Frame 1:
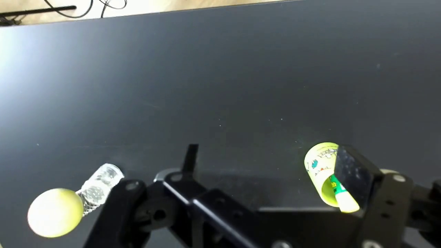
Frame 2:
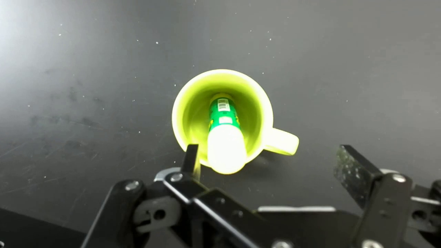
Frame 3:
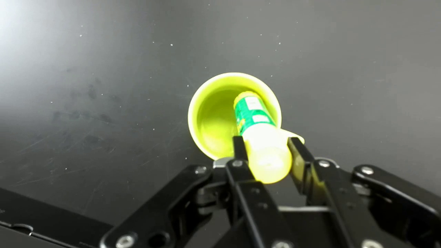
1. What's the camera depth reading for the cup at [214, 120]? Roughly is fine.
12 inches
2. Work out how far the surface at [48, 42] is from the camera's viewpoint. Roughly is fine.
13 inches
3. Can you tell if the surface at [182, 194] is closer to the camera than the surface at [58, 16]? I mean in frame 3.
Yes
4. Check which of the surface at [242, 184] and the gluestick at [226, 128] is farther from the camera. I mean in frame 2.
The surface at [242, 184]
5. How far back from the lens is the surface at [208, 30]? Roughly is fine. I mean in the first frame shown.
17 inches
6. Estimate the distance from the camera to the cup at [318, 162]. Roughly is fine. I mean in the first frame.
19 inches
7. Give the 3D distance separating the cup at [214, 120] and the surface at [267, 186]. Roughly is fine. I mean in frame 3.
4 inches
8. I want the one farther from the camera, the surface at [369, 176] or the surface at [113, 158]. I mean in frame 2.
The surface at [113, 158]
